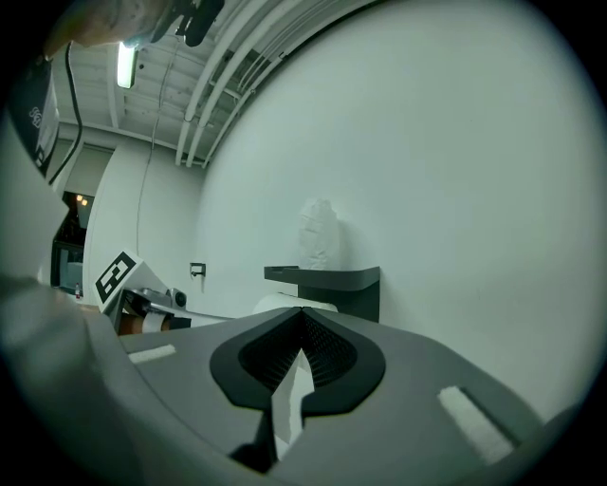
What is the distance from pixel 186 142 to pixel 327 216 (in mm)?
2281

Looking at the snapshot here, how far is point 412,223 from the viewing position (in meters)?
0.17

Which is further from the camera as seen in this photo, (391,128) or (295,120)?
(295,120)

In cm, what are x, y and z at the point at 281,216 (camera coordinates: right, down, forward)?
(-6.2, -5.9, 36.7)

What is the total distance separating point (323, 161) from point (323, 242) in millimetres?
199

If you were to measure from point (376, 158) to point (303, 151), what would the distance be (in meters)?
0.20

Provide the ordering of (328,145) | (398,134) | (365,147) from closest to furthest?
(398,134) < (365,147) < (328,145)

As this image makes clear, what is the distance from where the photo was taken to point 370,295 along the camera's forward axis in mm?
196

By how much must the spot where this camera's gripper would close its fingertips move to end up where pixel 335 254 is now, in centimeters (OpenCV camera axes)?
(5.1, -3.1, 10.0)

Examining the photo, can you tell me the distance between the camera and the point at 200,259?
42.33 inches

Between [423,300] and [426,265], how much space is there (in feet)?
0.15

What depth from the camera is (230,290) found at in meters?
0.54

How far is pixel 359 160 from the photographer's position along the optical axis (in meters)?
0.23

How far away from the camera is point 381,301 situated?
18.5 cm

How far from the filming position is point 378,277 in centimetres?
19.1

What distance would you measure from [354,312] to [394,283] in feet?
0.26

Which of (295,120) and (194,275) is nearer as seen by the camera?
(295,120)

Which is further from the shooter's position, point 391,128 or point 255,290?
point 255,290

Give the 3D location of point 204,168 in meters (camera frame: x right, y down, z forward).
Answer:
(-1.522, -1.077, 1.770)

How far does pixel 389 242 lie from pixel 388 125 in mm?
214

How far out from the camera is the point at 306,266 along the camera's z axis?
0.678ft

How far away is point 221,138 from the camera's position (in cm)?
127.3

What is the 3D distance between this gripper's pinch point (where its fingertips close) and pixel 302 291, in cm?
19.1

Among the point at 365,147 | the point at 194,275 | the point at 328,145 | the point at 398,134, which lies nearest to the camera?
the point at 398,134

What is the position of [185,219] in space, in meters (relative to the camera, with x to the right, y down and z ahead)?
(-1.592, -0.265, 1.570)

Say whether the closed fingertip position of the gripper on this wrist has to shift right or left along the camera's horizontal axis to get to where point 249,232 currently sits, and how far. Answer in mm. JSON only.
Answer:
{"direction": "left", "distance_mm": 184}

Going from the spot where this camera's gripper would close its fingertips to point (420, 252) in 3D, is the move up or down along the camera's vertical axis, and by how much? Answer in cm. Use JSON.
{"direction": "up", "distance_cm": 3.7}
